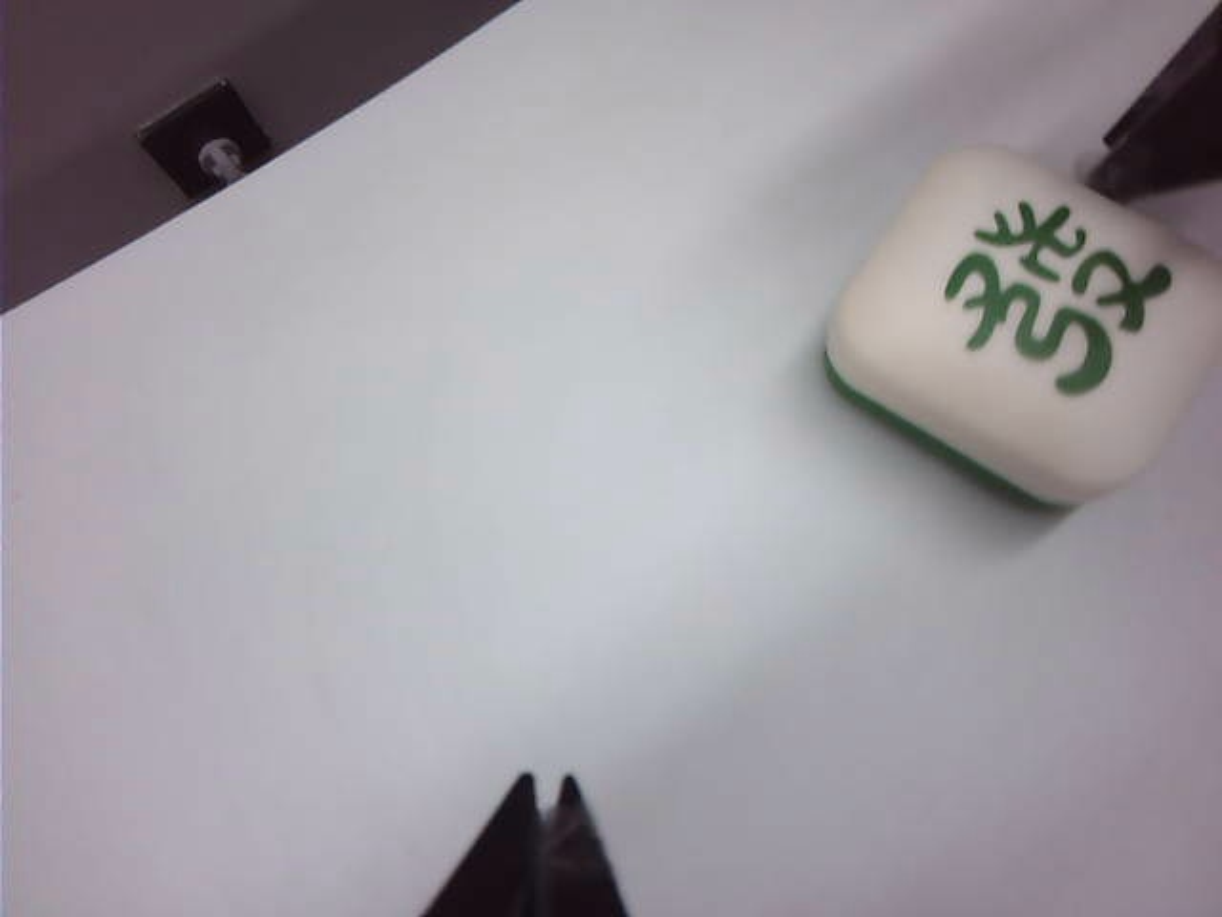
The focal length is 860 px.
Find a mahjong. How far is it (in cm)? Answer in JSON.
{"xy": [1022, 325], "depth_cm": 24.5}
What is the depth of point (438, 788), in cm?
27.5
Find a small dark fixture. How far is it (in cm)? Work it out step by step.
Pixel: (199, 138)
Opposite edges: (162, 171), (251, 114)
Size in the image = √((251 − 162)² + (171 − 114)²) = 106 px
Physical size ≈ 8.7 cm
Distance from the camera = focal length × physical size ÷ size in the image = 860 × 8.7 ÷ 106 = 70.6 cm
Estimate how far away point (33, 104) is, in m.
0.63
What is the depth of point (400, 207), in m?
0.34
